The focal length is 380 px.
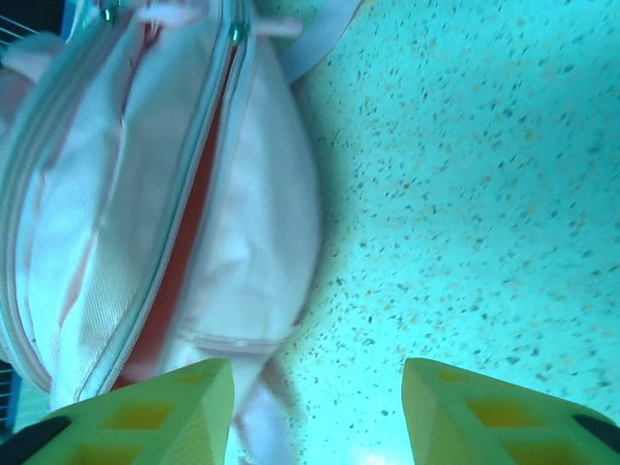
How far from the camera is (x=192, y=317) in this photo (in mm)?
183

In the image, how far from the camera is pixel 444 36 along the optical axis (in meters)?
0.202

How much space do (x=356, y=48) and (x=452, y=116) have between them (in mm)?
84

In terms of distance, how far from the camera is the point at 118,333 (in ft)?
0.508

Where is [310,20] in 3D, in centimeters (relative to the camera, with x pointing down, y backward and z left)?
(-14.9, -26.0, 0.1)

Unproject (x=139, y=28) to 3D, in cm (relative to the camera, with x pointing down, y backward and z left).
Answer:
(-10.6, -19.1, 8.8)

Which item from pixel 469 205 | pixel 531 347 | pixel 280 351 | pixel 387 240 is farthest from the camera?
pixel 280 351

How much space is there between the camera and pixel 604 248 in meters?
0.150

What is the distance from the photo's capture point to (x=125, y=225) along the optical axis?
0.156 metres

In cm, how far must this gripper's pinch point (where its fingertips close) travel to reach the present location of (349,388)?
13.1

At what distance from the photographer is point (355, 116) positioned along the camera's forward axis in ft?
0.763

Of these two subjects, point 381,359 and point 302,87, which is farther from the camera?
point 302,87

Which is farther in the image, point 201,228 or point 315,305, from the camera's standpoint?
point 315,305

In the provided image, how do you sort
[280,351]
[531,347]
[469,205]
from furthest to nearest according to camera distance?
[280,351] > [469,205] > [531,347]

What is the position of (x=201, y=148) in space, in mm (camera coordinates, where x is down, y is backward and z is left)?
(-42, -180, 53)

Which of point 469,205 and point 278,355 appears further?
point 278,355

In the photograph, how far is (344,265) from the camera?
0.735 feet

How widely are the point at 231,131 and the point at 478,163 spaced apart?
123 millimetres

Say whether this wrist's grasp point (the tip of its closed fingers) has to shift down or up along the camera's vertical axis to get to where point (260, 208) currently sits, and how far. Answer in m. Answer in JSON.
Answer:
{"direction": "up", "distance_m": 0.048}

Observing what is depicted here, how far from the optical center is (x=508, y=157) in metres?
0.176

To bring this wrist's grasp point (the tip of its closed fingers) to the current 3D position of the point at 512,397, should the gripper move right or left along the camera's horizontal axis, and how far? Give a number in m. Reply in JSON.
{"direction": "right", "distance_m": 0.036}

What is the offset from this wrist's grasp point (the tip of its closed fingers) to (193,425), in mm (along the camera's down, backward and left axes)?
(-1, 26, 22)

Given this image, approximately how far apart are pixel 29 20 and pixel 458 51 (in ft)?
2.346

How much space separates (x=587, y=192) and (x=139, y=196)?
0.188 metres

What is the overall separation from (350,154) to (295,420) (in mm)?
167

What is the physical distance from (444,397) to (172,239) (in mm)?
136

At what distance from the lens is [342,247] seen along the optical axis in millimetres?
227
